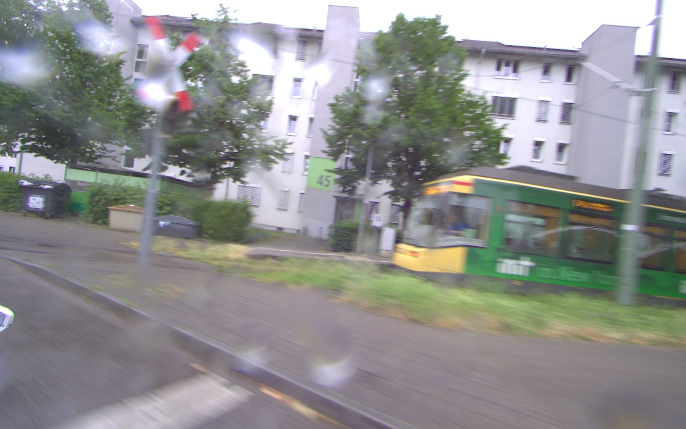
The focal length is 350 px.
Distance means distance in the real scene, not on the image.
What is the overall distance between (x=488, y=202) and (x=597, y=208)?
312cm

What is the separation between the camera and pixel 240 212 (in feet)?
46.3

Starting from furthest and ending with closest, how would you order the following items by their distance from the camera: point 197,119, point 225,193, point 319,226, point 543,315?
point 225,193
point 319,226
point 197,119
point 543,315

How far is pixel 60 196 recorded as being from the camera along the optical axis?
14181 mm

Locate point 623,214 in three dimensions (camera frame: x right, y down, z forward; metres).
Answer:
(7.56, -0.25, 9.55)

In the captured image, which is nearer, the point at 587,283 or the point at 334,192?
the point at 587,283

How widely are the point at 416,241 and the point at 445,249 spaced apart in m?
0.98

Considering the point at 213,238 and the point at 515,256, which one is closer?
the point at 515,256

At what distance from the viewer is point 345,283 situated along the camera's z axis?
289 inches

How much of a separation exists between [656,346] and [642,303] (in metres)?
4.98

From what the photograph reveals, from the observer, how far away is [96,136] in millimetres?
17991

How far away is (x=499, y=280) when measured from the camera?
29.0 ft

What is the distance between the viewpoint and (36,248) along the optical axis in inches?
318

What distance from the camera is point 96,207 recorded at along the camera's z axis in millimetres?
13692

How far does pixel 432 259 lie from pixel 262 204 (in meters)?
19.0

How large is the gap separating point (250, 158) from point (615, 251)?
46.9ft

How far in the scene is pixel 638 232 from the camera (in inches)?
325

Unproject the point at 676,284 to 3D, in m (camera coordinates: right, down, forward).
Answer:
(9.32, 1.62, 9.89)

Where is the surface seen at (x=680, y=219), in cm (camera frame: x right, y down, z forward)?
(947, -12, 993)

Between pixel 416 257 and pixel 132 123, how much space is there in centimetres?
1288

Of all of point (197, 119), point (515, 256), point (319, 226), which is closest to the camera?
point (515, 256)

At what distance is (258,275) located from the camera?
776cm

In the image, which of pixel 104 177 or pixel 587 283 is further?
pixel 104 177
